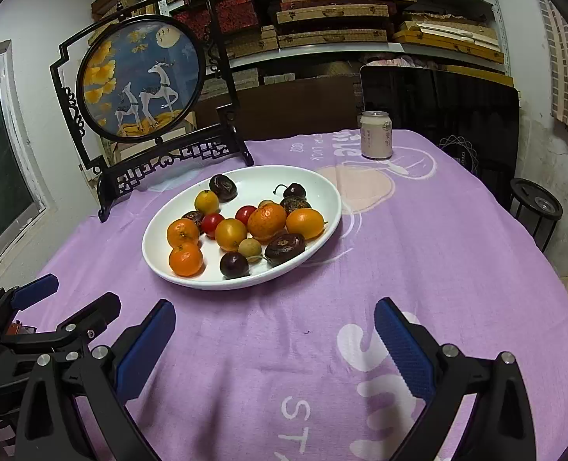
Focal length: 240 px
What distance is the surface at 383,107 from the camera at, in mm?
Approximately 926 mm.
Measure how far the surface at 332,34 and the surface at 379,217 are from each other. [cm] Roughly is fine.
I get 107 cm.
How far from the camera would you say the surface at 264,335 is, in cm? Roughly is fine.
About 19 cm from the camera.
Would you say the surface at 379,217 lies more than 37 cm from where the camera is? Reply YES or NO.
NO
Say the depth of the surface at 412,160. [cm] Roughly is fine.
It's about 40 cm away.
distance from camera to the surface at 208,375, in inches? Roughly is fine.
That's 6 in.
